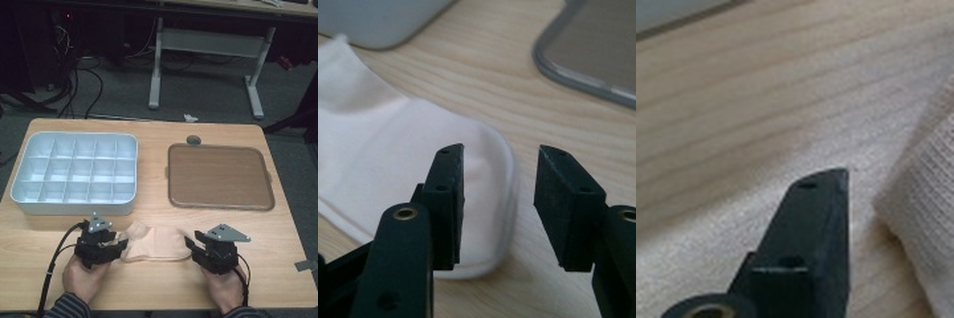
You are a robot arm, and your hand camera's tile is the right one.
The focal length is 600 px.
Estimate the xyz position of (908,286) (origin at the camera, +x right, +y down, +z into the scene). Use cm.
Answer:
(2.1, 2.4, 10.9)

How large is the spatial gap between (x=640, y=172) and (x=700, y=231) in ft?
0.056

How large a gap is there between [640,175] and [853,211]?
0.136 ft

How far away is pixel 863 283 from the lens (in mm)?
112

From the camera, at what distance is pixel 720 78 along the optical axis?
0.133m

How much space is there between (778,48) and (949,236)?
6.4cm

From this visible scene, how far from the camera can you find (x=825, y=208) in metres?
0.078

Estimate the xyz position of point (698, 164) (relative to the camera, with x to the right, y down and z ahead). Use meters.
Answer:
(-0.018, 0.001, 0.123)

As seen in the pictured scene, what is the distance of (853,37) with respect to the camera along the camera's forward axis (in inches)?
5.55

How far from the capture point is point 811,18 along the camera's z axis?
143 millimetres

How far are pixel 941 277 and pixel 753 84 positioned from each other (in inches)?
2.40

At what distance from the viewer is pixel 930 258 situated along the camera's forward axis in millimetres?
96

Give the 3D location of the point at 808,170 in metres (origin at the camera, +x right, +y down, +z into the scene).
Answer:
(0.003, 0.002, 0.124)

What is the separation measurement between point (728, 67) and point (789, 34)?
0.054 ft

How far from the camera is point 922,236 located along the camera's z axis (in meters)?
0.097

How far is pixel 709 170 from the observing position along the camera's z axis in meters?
0.123

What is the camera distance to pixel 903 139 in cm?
12.8
